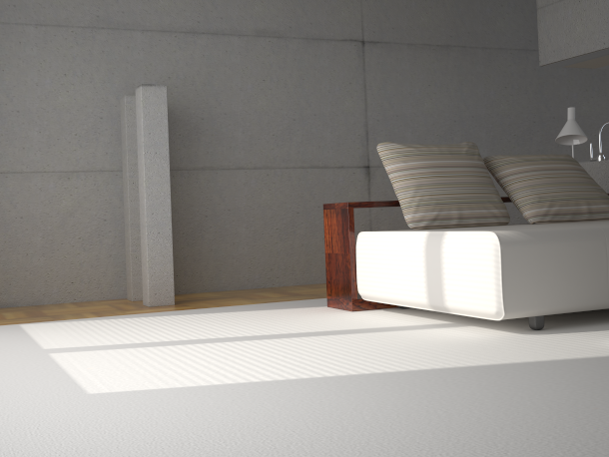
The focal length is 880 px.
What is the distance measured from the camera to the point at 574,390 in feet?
9.87

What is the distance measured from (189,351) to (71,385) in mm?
854

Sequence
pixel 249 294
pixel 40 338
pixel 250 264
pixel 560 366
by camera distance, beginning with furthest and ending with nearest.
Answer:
pixel 250 264 > pixel 249 294 > pixel 40 338 > pixel 560 366

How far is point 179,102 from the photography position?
25.5 ft

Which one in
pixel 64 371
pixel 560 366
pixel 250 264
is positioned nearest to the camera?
pixel 560 366

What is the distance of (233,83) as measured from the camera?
798 cm

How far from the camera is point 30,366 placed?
410 cm

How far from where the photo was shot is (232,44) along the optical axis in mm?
7973

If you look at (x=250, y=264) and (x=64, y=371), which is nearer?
(x=64, y=371)

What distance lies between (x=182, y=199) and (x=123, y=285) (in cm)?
90

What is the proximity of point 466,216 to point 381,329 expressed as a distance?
4.17ft

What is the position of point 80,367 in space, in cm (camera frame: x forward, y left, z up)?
(401, 100, -62)

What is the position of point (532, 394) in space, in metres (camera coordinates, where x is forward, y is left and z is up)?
(2.98, -0.77, -0.56)

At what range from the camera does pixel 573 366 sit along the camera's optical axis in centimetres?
345

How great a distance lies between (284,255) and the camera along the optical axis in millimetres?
8166

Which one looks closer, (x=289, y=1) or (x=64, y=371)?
(x=64, y=371)

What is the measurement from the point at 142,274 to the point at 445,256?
2.95 m

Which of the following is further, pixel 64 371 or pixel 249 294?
pixel 249 294

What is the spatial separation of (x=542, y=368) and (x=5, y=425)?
197 centimetres

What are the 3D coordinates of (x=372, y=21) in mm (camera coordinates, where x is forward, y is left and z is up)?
(8535, -668, 2024)

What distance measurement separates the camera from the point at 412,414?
277 cm

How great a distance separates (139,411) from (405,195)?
3.06 meters

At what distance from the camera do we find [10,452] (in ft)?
8.38
